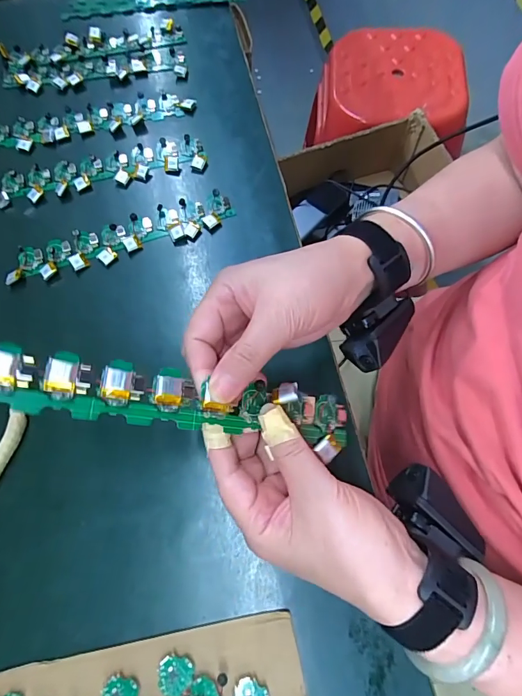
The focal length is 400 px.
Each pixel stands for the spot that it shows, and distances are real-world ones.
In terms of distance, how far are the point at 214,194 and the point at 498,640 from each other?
16.30 inches

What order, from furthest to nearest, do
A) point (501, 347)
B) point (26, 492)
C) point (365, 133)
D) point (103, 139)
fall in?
point (365, 133), point (103, 139), point (26, 492), point (501, 347)

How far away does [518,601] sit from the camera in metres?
0.241

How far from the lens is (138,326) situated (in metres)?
0.376

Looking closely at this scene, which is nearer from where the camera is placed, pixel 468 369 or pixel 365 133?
pixel 468 369

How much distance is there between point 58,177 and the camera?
1.423 feet

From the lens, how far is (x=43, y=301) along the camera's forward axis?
1.271 ft

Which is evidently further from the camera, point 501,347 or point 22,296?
point 22,296

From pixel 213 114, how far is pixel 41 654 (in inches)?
21.39

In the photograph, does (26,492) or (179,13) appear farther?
(179,13)

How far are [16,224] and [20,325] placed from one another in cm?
12.0

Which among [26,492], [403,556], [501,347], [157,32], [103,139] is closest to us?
[403,556]

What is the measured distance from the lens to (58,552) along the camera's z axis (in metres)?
0.300

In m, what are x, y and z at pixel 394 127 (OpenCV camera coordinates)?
(0.212, -0.352, 0.644)

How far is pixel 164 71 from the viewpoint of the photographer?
49.3 cm

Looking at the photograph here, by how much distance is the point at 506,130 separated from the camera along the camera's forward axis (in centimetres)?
32.4

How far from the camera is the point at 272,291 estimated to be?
237 millimetres

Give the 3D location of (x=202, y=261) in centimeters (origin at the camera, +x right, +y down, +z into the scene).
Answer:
(-5.9, -8.7, 39.5)

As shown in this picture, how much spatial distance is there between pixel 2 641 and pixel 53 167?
1.457 feet

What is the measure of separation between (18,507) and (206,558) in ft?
0.511

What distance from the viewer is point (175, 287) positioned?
1.271ft

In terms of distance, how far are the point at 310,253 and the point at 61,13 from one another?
0.580 meters

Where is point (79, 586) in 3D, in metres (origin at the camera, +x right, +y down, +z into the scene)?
(-0.137, 0.181, 0.292)
